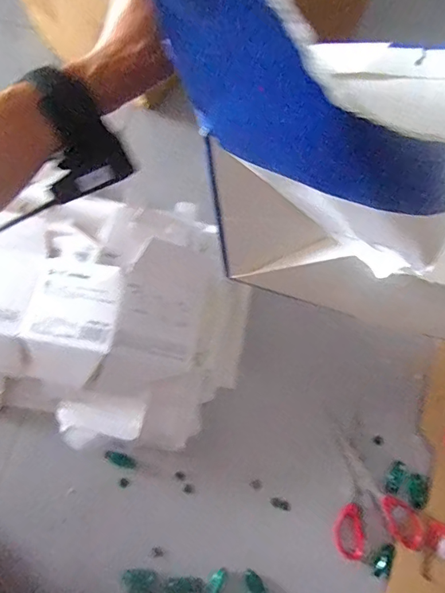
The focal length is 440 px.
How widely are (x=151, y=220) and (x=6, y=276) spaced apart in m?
0.172

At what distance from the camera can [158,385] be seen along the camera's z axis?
0.472 m

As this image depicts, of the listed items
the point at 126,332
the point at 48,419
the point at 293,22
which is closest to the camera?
the point at 293,22

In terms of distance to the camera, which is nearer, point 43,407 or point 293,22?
point 293,22

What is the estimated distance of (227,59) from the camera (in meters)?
0.174

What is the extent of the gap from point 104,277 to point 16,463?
0.237 meters

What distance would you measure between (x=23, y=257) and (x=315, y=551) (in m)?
0.449

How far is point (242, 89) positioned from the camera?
185 mm

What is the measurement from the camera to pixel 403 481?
1.630 ft

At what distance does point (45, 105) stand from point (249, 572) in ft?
1.578

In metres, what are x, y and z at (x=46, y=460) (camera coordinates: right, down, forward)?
(-0.200, 0.186, 0.498)

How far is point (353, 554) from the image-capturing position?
478 mm

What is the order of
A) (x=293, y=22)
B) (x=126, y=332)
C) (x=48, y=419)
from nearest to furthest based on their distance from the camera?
(x=293, y=22)
(x=126, y=332)
(x=48, y=419)

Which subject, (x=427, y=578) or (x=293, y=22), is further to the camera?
(x=427, y=578)

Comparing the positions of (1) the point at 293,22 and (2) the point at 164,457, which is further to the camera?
(2) the point at 164,457

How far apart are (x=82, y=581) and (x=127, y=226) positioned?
393 mm

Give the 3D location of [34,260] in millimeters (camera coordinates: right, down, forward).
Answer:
(-203, -39, 473)

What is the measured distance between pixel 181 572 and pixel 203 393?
188 mm

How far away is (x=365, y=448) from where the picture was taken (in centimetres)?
50.5

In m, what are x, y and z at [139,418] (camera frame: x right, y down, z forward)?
(-0.088, 0.130, 0.467)

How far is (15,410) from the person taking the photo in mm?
504

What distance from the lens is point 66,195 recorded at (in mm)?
337

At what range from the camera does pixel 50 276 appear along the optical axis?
0.472 m
